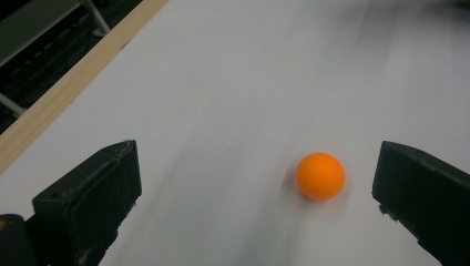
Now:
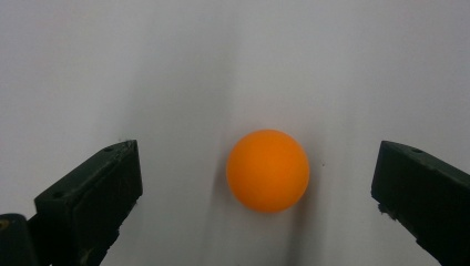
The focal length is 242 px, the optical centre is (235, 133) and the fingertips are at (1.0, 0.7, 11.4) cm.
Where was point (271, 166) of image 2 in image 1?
[323, 168]
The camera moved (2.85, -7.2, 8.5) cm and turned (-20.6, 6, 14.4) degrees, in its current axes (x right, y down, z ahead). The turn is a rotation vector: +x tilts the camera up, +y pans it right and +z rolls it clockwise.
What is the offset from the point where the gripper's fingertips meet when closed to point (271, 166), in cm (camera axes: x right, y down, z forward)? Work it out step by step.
In image 1: (323, 168)
Lens distortion: small
Without the rotation = (323, 168) rotated by (20.6, -6, -14.4) degrees = (292, 61)
Parallax in y = 61 - 166 = -105 px
Pixels from centre = 61 - 133 = -72 px
Depth = (focal length * move down - pixels from centre * move ahead) / parallax = (242 * (-7.2) - (-72) * 8.5) / (-105) = (-1742.4 - (-612)) / (-105) = -1130.4 / (-105) = 10.8 cm
Right of the camera = (x - centre x) * depth / focal length = (271 - 235) * 10.8 / 242 = 1.6 cm
Down from the camera = (y - centre y) * depth / focal length = (166 - 133) * 10.8 / 242 = 1.5 cm
Offset = (right, down, depth) - fingertips = (1.6, 1.5, 10.8) - (1.0, 0.7, 11.4) = (0.6, 0.8, -0.6) cm
Would closing now pinch that exact spot? yes
